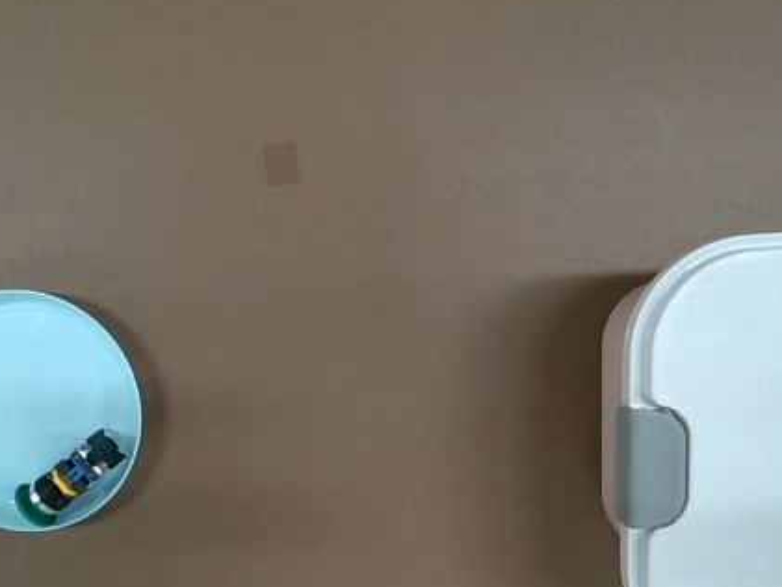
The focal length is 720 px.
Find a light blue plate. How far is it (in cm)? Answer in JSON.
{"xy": [15, 376], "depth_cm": 55.6}
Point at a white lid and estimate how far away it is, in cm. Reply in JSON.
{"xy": [775, 344], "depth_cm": 36.4}
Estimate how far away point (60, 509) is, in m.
0.533
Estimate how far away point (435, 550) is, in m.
0.551
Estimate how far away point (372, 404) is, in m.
0.540
